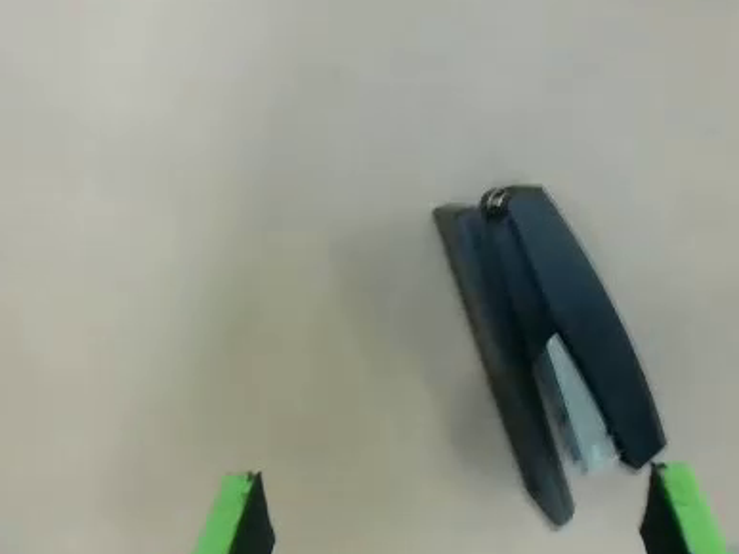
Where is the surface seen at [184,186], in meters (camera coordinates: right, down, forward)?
(-0.064, -0.031, 0.231)

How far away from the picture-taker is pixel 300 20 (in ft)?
0.743

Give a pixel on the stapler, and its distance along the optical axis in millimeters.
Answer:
(545, 352), 229 millimeters

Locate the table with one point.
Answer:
(193, 121)

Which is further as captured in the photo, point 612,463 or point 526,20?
point 612,463

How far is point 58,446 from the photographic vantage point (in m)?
0.239

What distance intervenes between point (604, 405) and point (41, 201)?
8.37 inches

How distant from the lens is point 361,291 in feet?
0.790

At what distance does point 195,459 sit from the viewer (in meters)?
0.244

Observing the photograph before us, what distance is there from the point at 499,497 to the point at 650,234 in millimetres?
118

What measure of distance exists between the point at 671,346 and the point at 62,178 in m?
0.238

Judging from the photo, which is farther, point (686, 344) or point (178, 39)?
point (686, 344)

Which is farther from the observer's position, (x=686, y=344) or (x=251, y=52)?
(x=686, y=344)

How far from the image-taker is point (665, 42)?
23.7cm

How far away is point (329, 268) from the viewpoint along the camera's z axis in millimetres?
239

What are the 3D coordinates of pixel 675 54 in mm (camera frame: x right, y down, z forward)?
(116, -87, 238)

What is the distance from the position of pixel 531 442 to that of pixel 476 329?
4.5 cm

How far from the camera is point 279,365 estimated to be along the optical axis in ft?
0.793

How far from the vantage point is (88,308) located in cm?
23.3
